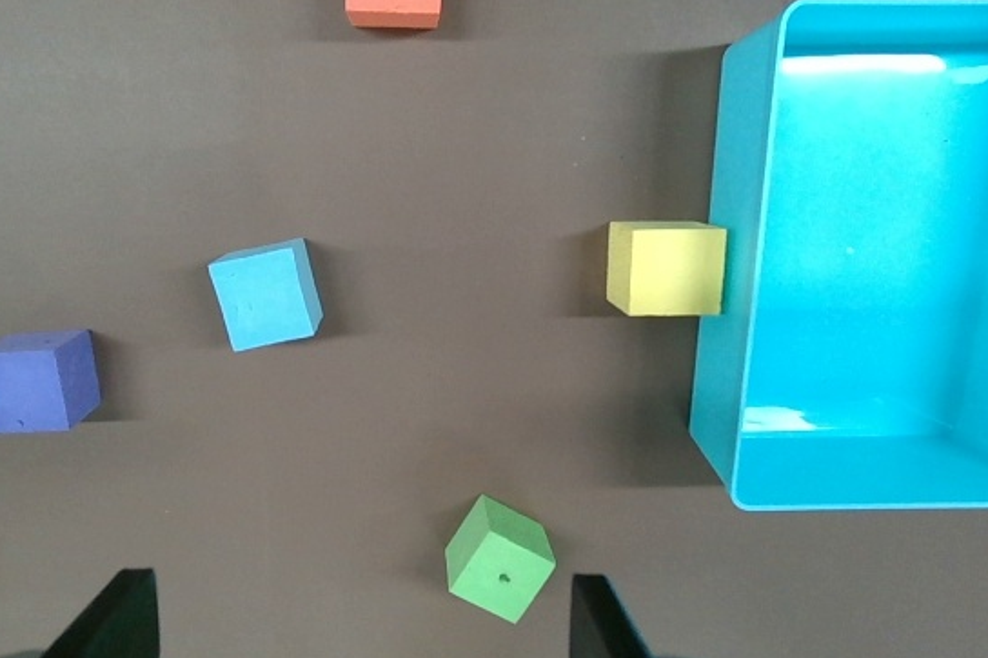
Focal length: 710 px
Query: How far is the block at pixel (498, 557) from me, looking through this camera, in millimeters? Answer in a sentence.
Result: The z-distance from the camera to the block at pixel (498, 557) is 531 millimeters.
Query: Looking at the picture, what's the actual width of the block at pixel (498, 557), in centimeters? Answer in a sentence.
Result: The span of the block at pixel (498, 557) from edge to edge is 7.9 centimeters.
